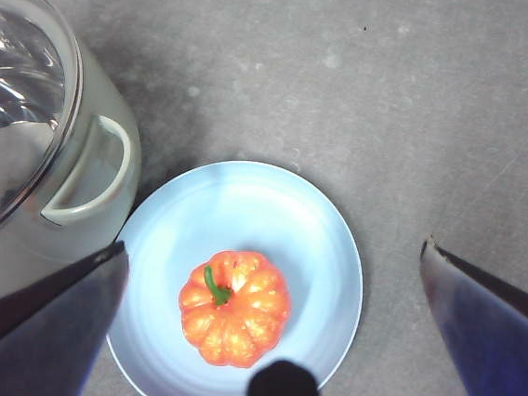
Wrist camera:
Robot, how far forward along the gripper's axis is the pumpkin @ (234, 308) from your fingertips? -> 11.6 centimetres
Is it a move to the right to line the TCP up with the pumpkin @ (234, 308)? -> No
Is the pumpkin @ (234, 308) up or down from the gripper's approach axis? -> Down
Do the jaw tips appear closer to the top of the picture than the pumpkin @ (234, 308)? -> Yes
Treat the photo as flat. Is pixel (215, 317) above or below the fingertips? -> Below
